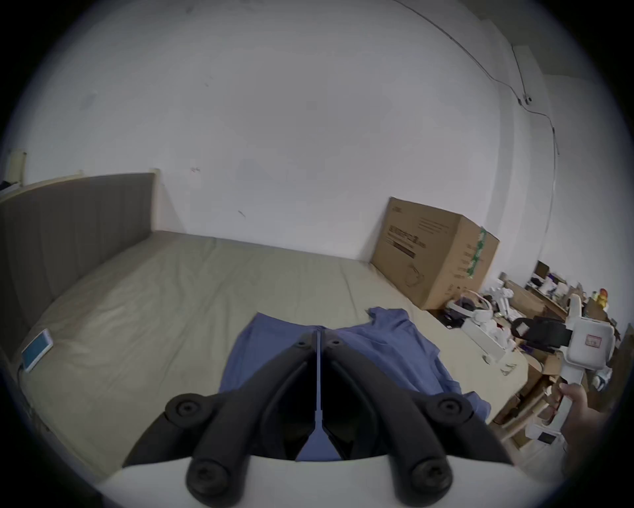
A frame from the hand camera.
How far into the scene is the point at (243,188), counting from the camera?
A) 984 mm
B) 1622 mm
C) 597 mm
A

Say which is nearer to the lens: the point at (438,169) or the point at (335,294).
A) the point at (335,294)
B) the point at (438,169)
A

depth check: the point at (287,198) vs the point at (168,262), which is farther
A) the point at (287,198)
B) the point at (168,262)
A

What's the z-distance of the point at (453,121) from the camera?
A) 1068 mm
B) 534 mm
A

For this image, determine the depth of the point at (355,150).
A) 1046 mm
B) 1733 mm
A

